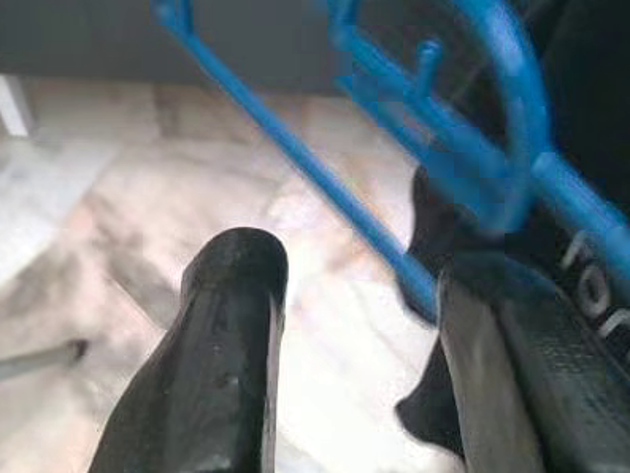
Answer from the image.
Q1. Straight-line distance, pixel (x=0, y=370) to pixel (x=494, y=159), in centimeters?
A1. About 72.8 cm, straight-line.

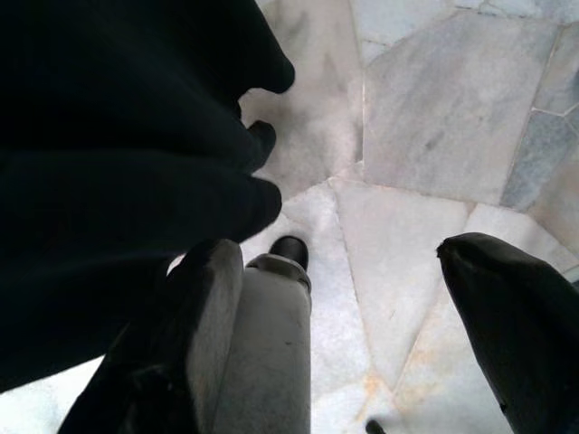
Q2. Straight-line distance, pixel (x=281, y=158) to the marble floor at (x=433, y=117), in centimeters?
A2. About 25.5 cm, straight-line.

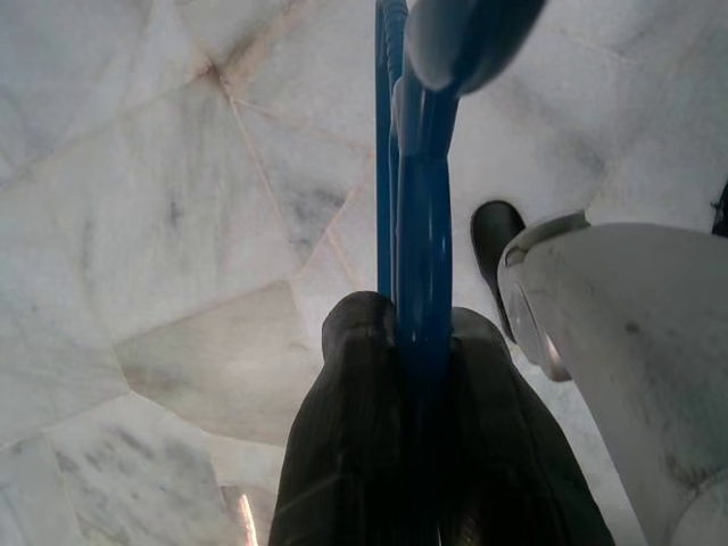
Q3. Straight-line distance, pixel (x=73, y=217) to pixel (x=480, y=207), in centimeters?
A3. About 65.2 cm, straight-line.

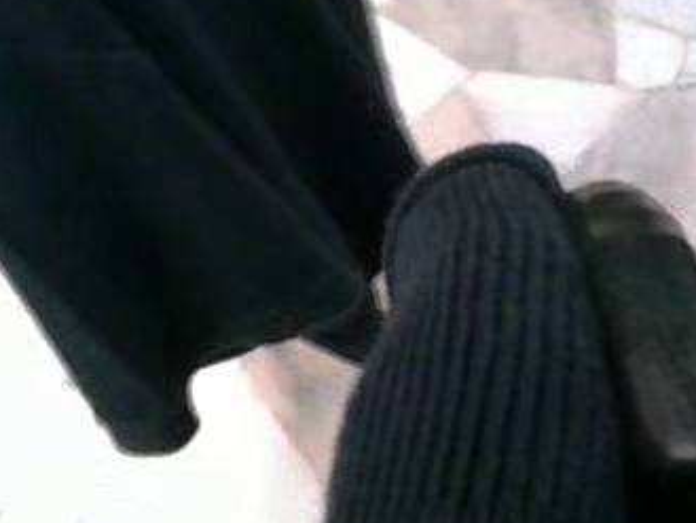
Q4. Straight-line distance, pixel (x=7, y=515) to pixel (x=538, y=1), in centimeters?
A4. About 81.3 cm, straight-line.

